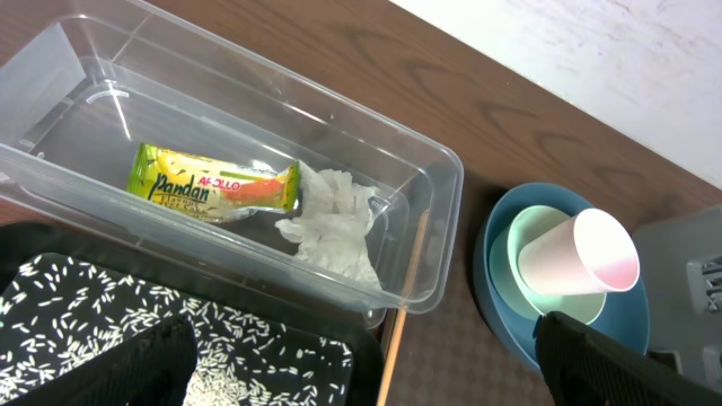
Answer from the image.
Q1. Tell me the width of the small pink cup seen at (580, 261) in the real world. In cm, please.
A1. Just about 7.4 cm.

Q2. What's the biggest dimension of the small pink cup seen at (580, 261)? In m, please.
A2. Roughly 0.106 m.

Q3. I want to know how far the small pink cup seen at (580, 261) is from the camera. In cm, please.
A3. Roughly 31.9 cm.

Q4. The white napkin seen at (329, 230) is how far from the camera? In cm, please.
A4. That's 29.2 cm.

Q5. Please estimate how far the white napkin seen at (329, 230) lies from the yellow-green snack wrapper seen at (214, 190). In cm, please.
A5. About 10.3 cm apart.

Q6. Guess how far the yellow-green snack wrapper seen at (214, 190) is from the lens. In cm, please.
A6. Looks like 30.4 cm.

